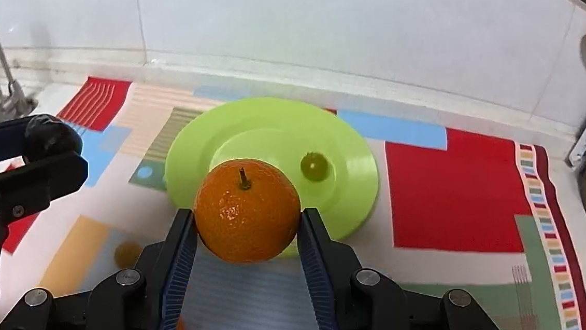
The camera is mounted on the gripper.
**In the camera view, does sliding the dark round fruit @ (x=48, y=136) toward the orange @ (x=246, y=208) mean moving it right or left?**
right

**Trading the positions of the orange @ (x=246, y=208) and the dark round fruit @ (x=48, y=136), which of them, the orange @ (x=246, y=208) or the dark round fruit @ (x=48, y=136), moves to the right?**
the dark round fruit

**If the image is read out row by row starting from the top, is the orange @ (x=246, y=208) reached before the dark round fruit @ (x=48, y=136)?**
no

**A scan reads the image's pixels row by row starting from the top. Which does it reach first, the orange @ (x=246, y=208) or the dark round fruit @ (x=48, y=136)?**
the dark round fruit

